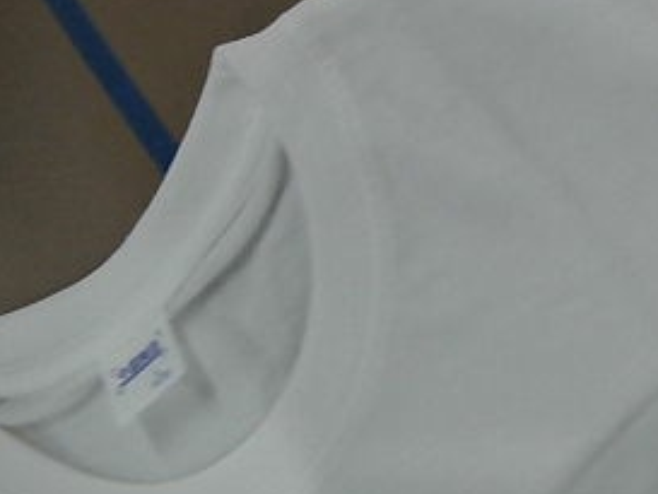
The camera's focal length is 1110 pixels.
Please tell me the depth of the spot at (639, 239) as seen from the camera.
11.5 in

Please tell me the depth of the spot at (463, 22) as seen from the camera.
12.1 in

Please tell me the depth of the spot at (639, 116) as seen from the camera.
11.4 in

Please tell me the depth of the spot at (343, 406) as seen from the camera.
13.1 in

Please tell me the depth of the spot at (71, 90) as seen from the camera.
14.5 in

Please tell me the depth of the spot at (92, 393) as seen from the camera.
14.6 in

